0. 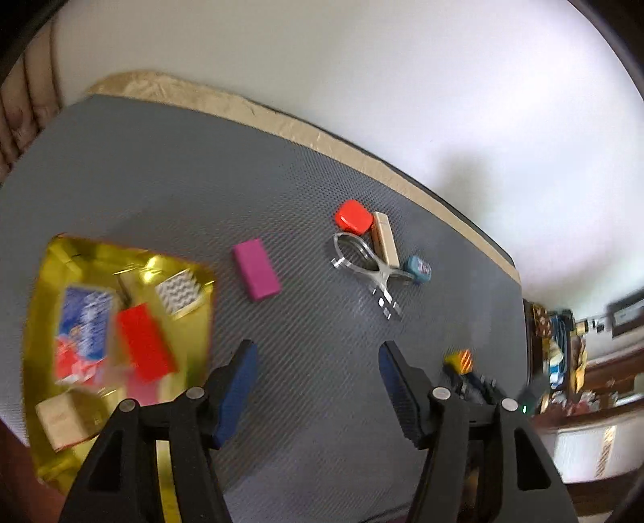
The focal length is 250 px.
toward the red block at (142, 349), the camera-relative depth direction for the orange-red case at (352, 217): closer
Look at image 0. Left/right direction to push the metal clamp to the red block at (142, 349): left.
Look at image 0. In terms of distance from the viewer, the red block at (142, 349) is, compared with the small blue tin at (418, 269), closer.
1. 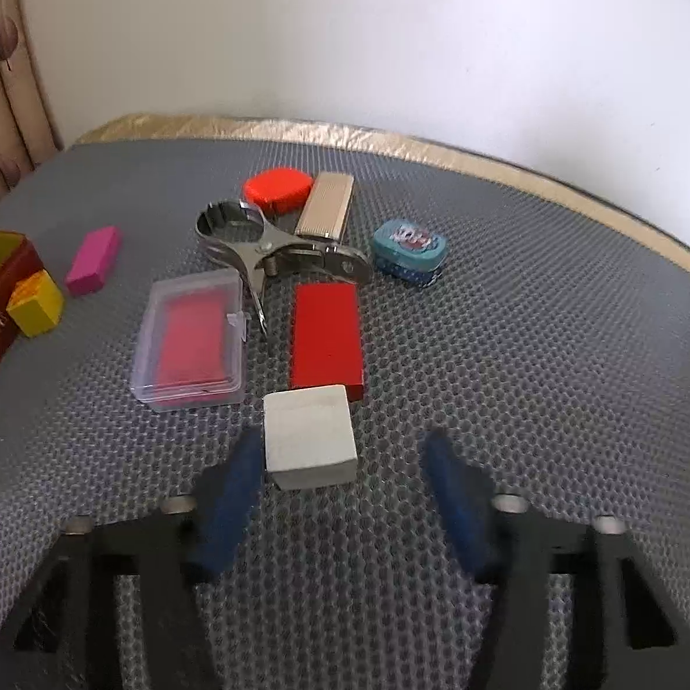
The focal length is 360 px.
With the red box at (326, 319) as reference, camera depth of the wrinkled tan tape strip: farther.
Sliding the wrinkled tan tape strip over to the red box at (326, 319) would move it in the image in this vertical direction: down.
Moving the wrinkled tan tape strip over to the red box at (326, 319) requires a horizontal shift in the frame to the right.
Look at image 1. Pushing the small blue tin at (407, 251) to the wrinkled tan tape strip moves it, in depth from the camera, farther
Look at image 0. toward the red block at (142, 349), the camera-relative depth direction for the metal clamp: closer
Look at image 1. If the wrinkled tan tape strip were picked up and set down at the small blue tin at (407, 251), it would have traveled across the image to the right.
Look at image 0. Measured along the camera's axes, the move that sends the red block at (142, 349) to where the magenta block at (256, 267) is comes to 8.0 cm right, 6.6 cm up and 7.7 cm forward.
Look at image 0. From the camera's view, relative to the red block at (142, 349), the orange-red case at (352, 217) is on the right.
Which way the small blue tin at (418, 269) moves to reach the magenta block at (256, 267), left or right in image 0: left.
